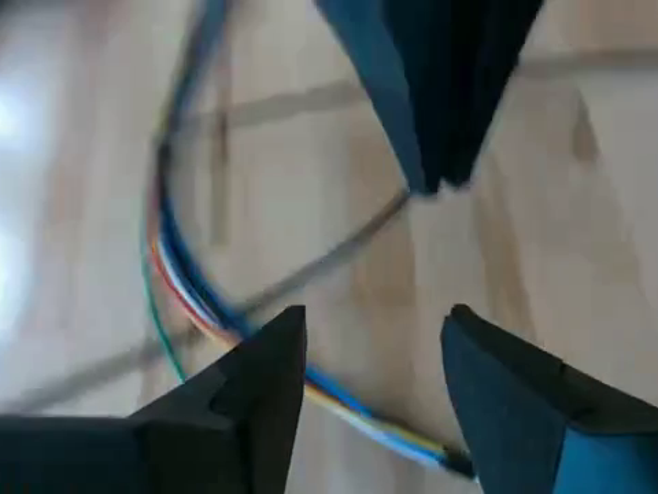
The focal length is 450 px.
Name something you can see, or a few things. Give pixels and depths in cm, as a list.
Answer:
- strip [390,213]: 21.1 cm

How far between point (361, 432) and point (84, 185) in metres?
0.208

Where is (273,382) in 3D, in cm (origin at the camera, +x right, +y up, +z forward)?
(-0.9, -2.2, 7.1)

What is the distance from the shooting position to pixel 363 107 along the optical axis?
0.770ft

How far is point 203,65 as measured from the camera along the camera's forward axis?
0.272m

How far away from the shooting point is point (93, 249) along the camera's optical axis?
243 mm

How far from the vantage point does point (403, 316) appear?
19.3 cm

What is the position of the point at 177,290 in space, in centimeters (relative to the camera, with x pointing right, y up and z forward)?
(-7.6, -2.2, 22.2)

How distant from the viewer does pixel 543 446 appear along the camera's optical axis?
64 mm

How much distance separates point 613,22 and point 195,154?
22.6cm

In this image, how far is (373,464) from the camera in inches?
6.91

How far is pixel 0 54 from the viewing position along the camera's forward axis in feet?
1.059

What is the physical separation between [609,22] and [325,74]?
14.5 cm

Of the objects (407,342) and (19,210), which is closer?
(407,342)

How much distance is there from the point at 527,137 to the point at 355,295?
0.360ft

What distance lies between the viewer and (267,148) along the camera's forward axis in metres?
0.239

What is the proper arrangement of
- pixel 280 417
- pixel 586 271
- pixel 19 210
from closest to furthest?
1. pixel 280 417
2. pixel 586 271
3. pixel 19 210

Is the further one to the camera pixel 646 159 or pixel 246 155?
pixel 246 155
